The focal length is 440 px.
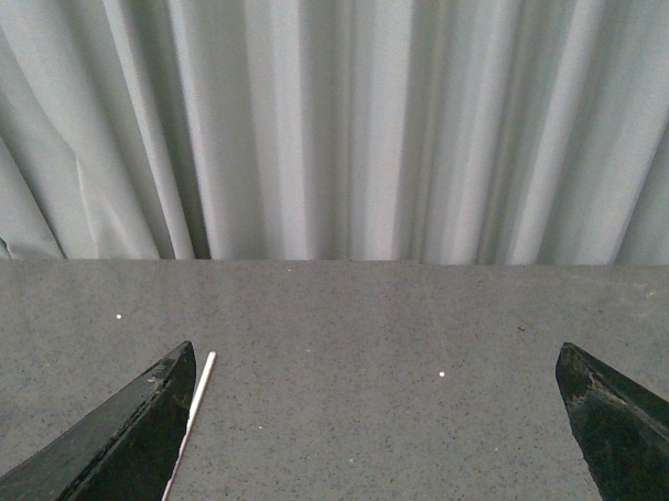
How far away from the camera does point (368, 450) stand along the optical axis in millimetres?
396

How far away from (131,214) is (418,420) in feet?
1.66

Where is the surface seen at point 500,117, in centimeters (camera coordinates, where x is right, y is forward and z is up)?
(22.0, 58.1, 17.6)

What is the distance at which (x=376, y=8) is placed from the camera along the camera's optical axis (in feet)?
1.76

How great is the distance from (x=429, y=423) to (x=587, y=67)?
467mm

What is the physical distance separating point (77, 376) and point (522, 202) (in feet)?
2.02

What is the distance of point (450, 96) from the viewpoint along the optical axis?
23.71 inches

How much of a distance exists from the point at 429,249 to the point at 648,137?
1.084 feet

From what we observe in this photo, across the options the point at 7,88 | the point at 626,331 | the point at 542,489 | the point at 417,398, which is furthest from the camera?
the point at 7,88

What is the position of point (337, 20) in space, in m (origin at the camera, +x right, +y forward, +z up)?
(0.004, 0.567, 0.298)

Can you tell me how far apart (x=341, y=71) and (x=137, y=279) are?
1.364 feet

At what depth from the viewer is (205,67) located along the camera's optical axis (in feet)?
1.84

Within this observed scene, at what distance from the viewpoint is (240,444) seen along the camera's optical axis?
0.40 m

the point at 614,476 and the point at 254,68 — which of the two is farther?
the point at 254,68

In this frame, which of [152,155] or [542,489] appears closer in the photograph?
[542,489]

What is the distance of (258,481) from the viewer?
0.37 metres

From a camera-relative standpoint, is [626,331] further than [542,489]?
Yes

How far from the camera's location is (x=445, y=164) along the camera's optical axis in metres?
0.65

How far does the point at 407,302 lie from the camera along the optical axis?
586mm

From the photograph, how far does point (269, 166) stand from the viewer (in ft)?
2.16

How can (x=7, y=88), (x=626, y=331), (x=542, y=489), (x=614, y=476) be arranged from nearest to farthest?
1. (x=614, y=476)
2. (x=542, y=489)
3. (x=626, y=331)
4. (x=7, y=88)

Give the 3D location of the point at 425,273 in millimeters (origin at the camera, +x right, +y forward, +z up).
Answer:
(135, 649, -34)

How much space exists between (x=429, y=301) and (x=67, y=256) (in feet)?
1.92
